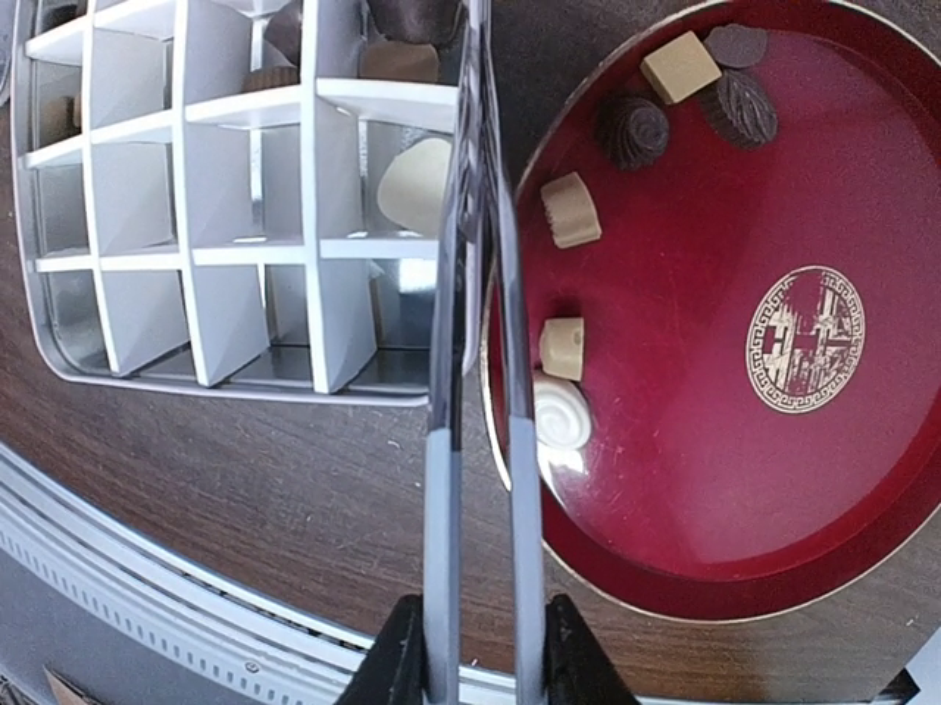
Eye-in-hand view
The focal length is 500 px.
The left/right gap between the gripper fingers and the chocolate near <632, 128> measures 2.1 in to the right.
The horizontal offset in the image from the tool tip to the white swirl is 1.3 in to the right.
With respect to the fingers, the red plate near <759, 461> is located on the right.
